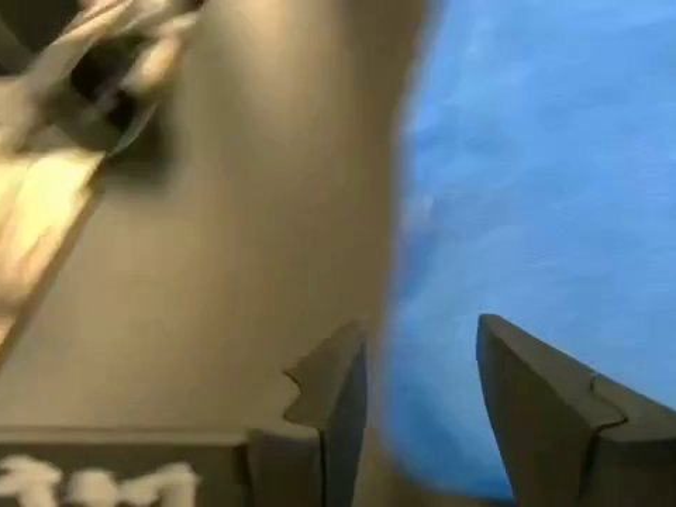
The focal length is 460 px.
Is point (221, 255) more distant from the camera than 8.9 centimetres?
=> Yes.
distance point (517, 334) and point (579, 31)
=> 18.0 centimetres.
I'd like the distance from the camera to point (447, 471).
=> 13.0 centimetres.
Are the camera and point (517, 334) separated by more than 4 centimetres?
=> Yes.
